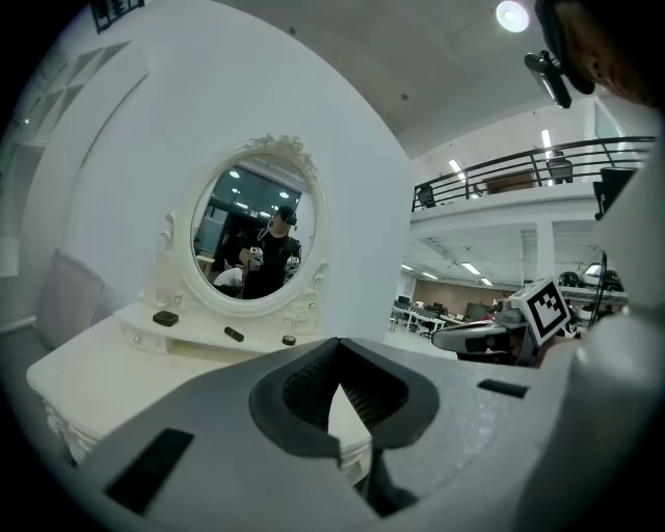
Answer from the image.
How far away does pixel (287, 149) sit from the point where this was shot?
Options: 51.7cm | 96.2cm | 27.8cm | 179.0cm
51.7cm

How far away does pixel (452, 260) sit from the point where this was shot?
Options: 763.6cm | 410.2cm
410.2cm

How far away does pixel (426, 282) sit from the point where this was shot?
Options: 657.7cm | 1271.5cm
657.7cm

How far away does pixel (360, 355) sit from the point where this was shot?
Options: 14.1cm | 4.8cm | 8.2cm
8.2cm

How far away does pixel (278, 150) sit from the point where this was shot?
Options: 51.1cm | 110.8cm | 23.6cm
51.1cm

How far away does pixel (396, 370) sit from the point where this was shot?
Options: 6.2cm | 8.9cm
6.2cm

